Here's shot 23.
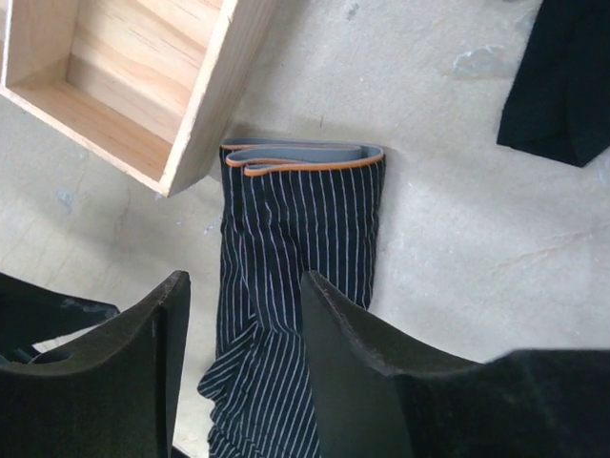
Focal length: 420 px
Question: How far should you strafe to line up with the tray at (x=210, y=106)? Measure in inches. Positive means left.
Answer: +0.7

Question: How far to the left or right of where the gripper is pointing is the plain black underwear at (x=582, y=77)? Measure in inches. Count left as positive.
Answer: -4.9

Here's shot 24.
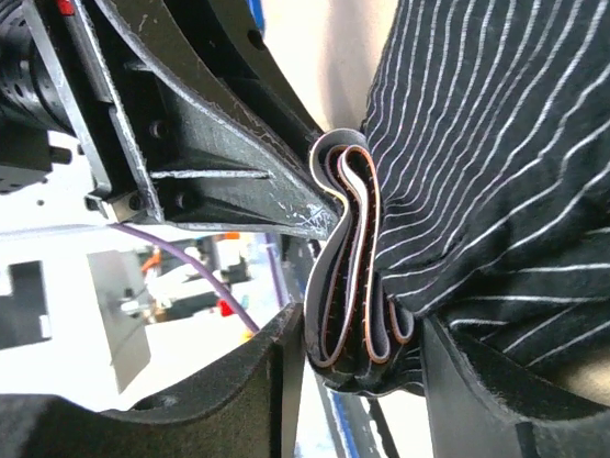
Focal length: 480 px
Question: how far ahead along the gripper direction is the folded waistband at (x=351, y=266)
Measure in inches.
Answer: 0.3

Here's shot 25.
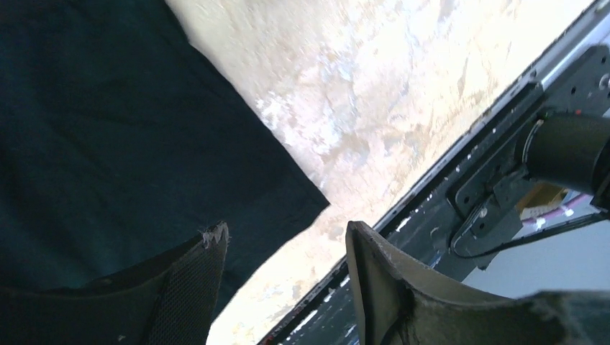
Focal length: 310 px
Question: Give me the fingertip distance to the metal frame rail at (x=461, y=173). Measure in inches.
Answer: 7.4

